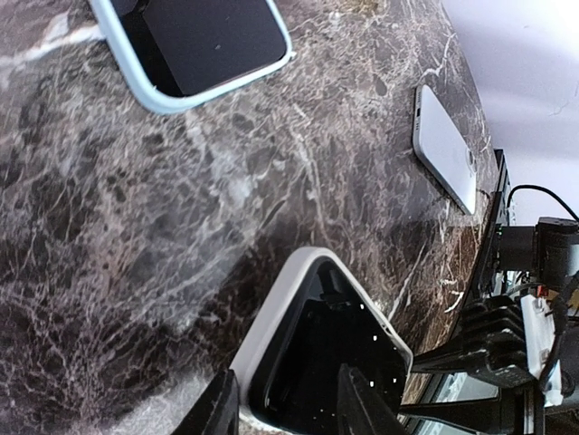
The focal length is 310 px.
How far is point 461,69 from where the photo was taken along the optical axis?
1.083 ft

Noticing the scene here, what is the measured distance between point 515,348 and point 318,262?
0.089m

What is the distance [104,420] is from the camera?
0.083 m

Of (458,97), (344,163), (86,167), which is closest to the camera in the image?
(86,167)

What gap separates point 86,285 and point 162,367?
0.135ft

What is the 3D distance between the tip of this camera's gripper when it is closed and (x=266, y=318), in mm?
24

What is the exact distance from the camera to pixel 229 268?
120mm

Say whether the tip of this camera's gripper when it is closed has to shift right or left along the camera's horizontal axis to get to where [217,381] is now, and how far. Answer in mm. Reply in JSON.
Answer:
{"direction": "left", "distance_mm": 21}

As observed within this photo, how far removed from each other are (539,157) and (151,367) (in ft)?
2.072

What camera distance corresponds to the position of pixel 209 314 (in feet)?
0.372

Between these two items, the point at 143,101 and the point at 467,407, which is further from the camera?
the point at 467,407

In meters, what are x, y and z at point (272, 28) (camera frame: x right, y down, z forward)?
(-0.004, -0.084, 0.120)

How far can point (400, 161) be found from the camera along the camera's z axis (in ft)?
0.669

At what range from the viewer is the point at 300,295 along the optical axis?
4.30 inches

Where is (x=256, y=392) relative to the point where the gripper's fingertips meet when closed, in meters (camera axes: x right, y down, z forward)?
(-0.011, 0.002, -0.003)

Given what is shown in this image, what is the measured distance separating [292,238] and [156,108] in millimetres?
80

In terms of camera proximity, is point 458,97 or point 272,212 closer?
point 272,212

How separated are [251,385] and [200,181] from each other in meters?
0.074

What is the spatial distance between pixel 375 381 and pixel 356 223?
0.288 feet

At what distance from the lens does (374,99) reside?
0.610 ft

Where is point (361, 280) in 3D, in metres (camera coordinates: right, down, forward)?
(0.046, 0.036, 0.174)

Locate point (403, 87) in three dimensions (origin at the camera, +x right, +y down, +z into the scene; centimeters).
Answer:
(9.5, -10.2, 21.4)

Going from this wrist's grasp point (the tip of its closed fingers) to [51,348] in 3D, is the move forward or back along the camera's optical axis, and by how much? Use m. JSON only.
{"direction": "back", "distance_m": 0.017}

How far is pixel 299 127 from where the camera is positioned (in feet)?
0.472

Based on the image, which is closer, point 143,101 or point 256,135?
point 143,101

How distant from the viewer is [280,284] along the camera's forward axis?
0.112 metres

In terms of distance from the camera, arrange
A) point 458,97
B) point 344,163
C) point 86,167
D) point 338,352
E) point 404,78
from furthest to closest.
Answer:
point 458,97 > point 404,78 > point 344,163 > point 338,352 > point 86,167
